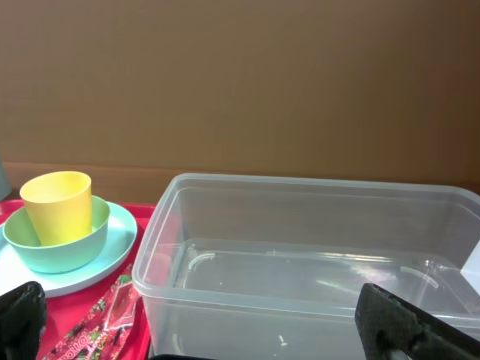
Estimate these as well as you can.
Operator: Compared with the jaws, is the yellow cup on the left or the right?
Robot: Left.
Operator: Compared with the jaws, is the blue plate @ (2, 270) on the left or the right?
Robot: Left.
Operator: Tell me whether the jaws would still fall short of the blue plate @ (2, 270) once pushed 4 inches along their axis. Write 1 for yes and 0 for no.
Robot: 1
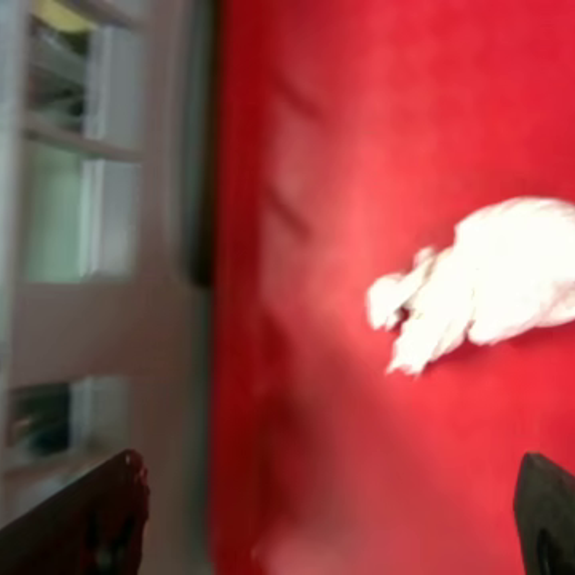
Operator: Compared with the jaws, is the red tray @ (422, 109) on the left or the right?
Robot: Right.
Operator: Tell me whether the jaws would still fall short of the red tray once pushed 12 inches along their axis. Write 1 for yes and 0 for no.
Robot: 0
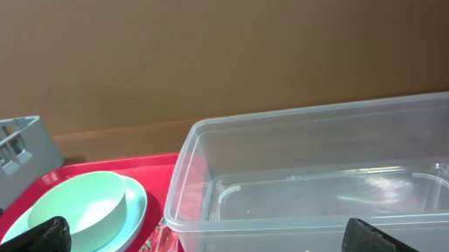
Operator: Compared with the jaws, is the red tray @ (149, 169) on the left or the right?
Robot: Left.
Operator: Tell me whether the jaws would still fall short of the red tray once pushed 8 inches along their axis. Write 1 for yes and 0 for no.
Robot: 1
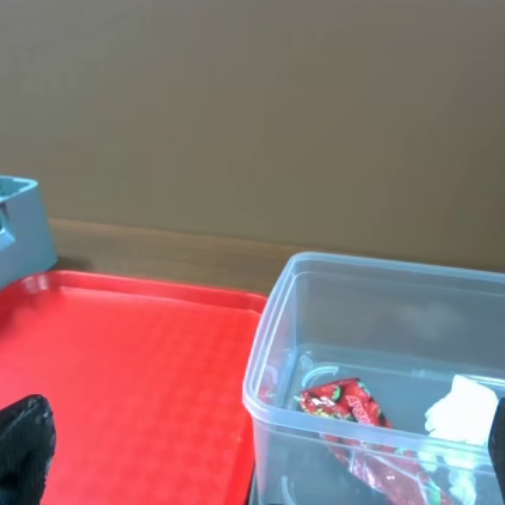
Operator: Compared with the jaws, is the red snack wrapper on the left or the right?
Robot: Right.
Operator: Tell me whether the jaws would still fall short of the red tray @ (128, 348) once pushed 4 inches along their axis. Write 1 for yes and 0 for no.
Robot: 1
